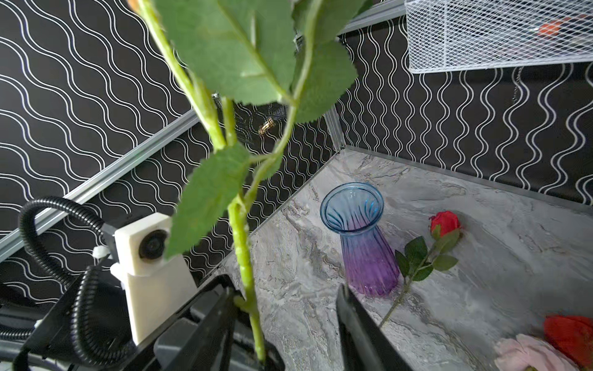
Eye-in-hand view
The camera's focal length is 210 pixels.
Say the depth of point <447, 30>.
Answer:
Approximately 301mm
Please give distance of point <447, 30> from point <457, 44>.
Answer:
Approximately 24mm
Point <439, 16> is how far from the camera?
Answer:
Approximately 299mm
